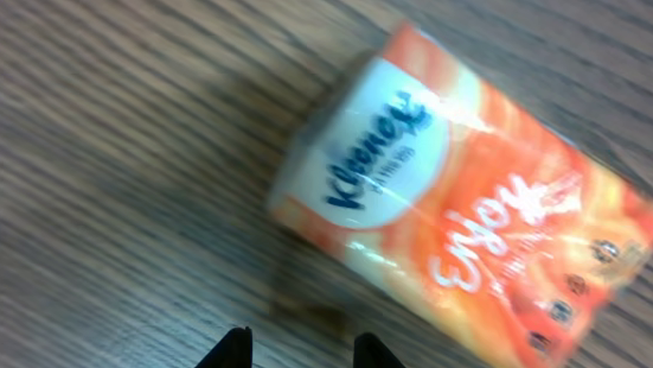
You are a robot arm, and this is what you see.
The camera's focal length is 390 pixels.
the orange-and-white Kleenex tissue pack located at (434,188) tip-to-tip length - 2.8 inches.
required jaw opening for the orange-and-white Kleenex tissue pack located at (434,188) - 1.9 inches.
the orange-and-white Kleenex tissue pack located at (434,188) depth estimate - 3.2 inches.
